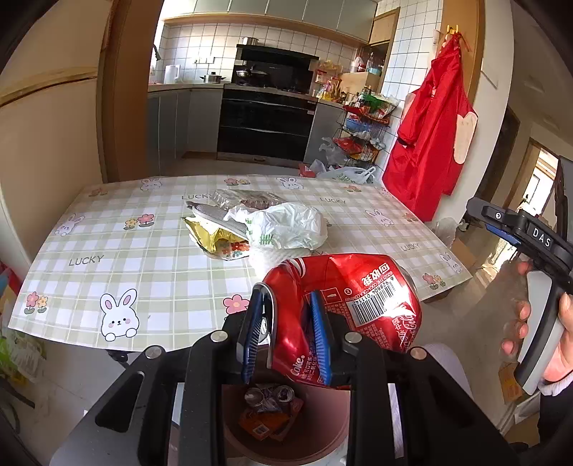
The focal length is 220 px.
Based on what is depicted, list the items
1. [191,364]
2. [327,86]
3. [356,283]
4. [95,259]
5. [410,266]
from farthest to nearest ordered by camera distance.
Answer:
[327,86], [410,266], [95,259], [356,283], [191,364]

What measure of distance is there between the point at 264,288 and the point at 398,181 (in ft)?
4.006

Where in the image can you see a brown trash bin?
(333, 434)

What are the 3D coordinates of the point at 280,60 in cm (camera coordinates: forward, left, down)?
(185.6, 4.9, -196.2)

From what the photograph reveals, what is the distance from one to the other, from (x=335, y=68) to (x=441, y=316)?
2636mm

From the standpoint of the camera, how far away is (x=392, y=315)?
4.66 inches

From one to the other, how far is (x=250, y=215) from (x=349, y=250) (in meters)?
0.266

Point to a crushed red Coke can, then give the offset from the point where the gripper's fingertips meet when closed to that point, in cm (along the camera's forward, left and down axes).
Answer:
(358, 301), offset (0.0, -4.7, 0.5)

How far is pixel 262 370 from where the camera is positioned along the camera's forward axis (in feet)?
1.497

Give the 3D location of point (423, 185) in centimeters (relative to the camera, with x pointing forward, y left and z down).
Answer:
(84.4, -63.2, -24.3)

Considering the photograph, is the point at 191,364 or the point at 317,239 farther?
the point at 317,239

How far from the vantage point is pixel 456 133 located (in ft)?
2.364

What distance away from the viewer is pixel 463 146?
2.405 ft

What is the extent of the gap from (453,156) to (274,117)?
1.660m

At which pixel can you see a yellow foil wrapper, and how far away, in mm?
[215, 240], 397 mm

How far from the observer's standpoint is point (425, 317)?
1.016 m

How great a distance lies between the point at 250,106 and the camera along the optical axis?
1.818m

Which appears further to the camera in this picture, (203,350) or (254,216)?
(254,216)

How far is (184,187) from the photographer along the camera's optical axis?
595mm

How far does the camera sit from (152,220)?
0.452 metres
